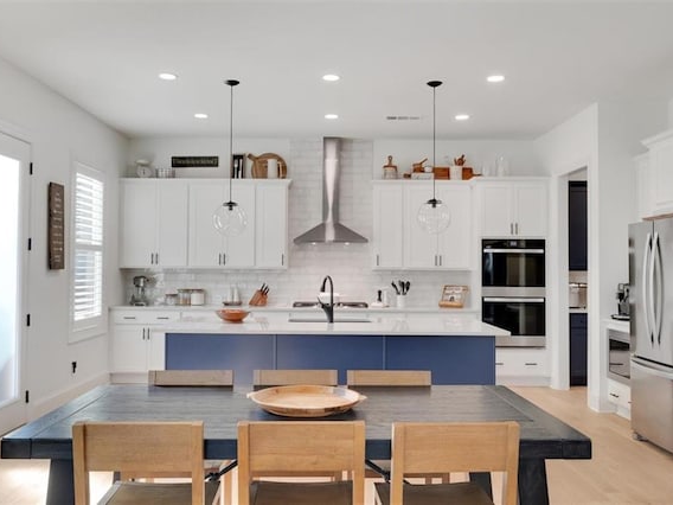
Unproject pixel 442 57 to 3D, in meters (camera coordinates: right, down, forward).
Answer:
(0.78, -1.43, 4.29)

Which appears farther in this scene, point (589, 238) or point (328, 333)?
point (589, 238)

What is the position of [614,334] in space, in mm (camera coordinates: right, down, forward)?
(2464, 731, 5239)

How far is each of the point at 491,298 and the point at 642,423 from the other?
2442 mm

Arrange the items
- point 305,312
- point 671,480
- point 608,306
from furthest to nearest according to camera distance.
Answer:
1. point 305,312
2. point 608,306
3. point 671,480

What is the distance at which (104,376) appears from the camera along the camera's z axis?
6.43 meters

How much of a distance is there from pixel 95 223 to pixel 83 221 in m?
0.30

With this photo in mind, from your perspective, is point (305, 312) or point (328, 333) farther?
point (305, 312)

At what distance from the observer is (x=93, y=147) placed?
20.0 ft

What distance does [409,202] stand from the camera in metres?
6.95

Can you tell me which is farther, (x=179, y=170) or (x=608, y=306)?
(x=179, y=170)

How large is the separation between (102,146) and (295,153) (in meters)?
2.22

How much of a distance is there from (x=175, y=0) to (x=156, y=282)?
439 cm

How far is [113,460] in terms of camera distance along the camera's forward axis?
1859mm

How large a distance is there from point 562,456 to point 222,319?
3220 mm

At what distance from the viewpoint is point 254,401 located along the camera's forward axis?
2.36 meters

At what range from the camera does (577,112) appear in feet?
19.2

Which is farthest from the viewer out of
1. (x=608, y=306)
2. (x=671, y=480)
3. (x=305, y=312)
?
(x=305, y=312)

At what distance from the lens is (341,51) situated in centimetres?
415

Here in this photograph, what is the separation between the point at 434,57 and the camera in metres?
4.29

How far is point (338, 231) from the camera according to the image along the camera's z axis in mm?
6830

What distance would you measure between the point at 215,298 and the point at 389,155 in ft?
9.05

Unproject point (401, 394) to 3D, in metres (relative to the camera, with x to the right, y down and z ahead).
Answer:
(0.30, 0.66, 2.72)
